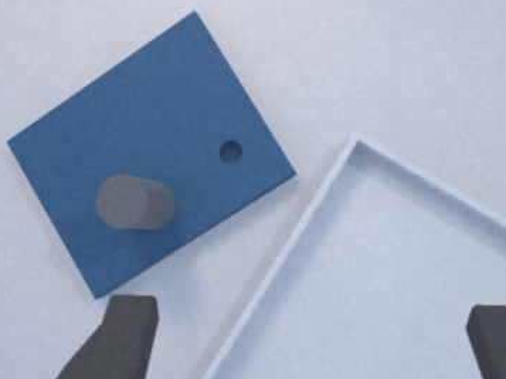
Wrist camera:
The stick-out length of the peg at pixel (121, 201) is 1.9 inches.
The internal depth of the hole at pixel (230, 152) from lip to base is 0.3 inches.
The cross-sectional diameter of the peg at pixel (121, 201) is 1.2 inches.
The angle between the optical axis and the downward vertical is 11 deg.
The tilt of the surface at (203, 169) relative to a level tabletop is 0 deg.
